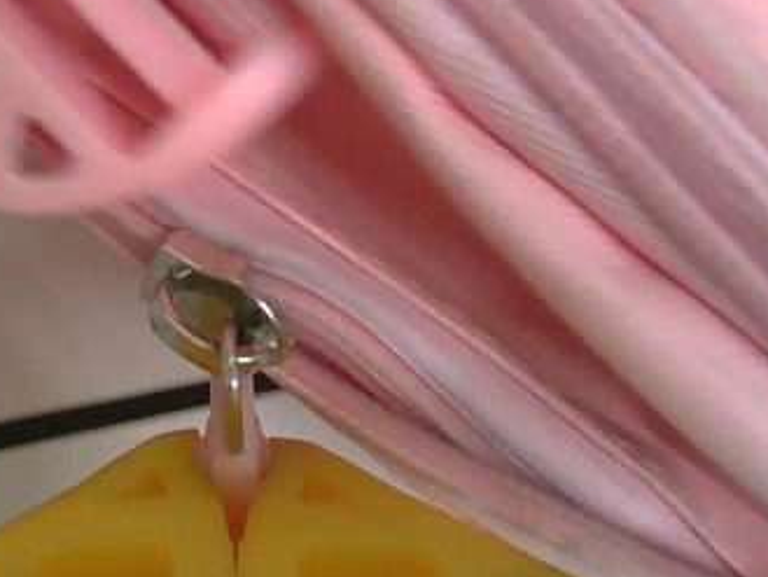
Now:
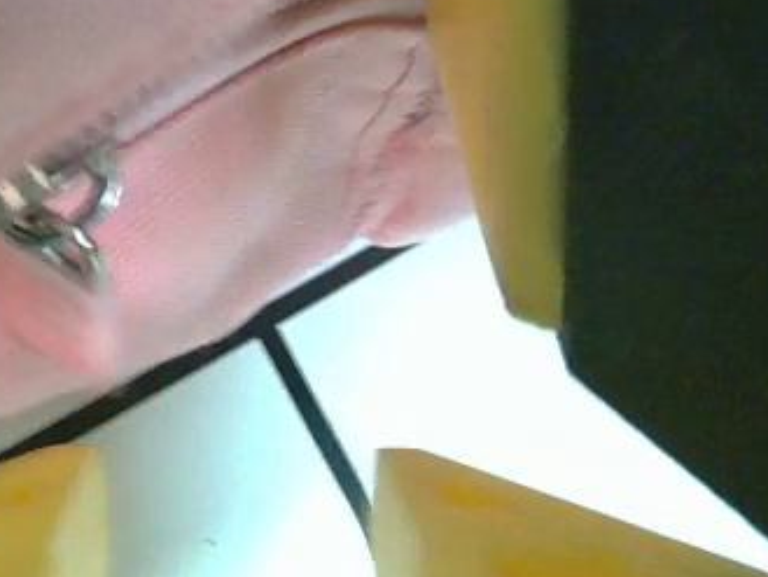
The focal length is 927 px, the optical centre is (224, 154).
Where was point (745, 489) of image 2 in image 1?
moved
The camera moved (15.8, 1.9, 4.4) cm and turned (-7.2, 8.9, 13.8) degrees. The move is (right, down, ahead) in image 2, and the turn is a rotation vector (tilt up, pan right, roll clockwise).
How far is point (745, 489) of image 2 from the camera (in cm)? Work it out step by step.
Match in image 1: it moved, so can't triangulate
Depth by eye ≈ 5.5 cm
